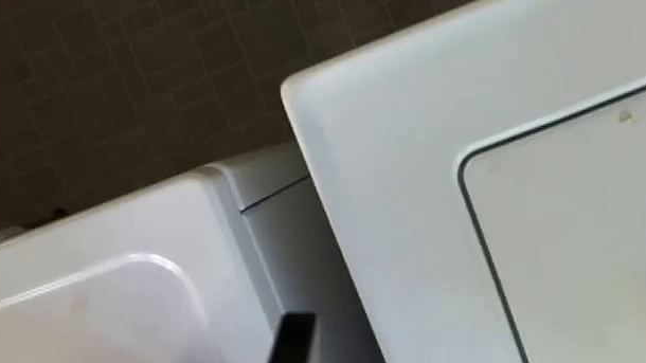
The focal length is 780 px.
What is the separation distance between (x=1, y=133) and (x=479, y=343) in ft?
4.32

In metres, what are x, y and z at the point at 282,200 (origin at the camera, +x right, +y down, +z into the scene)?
(-0.033, 0.016, 0.643)

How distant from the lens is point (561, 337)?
475 millimetres

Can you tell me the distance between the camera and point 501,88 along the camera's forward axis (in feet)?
1.53

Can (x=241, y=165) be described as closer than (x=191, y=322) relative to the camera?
No

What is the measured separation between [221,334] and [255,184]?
0.13 m

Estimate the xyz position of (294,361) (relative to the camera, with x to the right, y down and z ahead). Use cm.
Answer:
(-0.5, 3.1, 13.2)

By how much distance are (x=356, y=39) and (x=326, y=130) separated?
971mm

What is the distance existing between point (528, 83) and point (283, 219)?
0.774 ft

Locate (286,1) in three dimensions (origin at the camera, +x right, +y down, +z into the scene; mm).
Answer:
(-63, -321, 1446)

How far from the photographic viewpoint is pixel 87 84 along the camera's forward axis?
5.015 ft

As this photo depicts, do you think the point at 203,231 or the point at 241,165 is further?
the point at 241,165

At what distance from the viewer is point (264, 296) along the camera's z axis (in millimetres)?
518

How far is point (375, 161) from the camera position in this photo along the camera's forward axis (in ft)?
1.59

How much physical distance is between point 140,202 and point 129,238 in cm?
2.5

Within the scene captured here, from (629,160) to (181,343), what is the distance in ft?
1.02

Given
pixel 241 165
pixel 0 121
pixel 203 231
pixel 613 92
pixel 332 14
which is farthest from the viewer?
pixel 0 121

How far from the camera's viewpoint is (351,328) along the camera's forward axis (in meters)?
0.63

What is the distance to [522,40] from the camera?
462 mm

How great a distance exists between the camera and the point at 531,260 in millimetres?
475

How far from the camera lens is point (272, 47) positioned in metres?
1.46

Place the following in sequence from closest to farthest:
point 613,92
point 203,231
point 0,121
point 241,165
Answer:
point 613,92 → point 203,231 → point 241,165 → point 0,121

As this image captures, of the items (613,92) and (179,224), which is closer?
(613,92)
